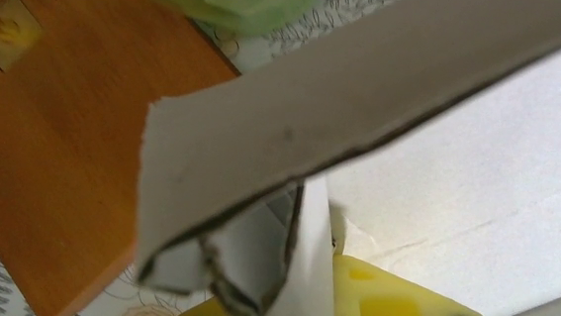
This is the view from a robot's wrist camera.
Operator: Scanning the camera image from right to left, does the orange wooden block near column 91, row 52 show up later than the gripper?
Robot: Yes.
Operator: For a person standing where the camera is and facing the same way, which hand, left or right, is farther from the orange wooden block near column 91, row 52?
Robot: Right.
